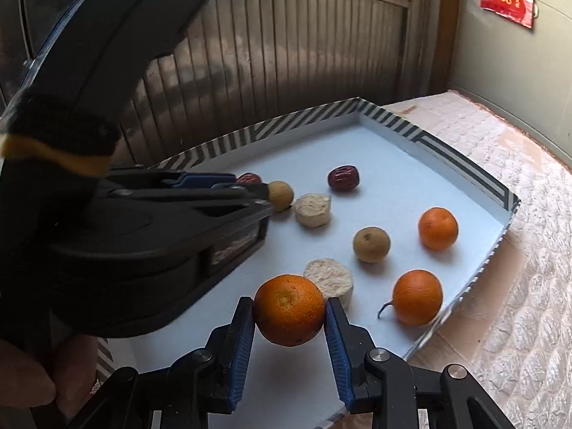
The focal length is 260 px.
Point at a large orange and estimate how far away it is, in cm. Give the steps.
Pixel: (288, 302)
Edge pixels: (289, 275), (289, 346)
Span in pixels = 346 − 275 = 71 px
True span ≈ 3.2 cm
Distance = focal length × true span / span in pixels = 260 × 3.2 / 71 = 11.7 cm
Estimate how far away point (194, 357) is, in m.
0.075
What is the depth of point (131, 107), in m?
0.241
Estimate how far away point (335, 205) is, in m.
0.207
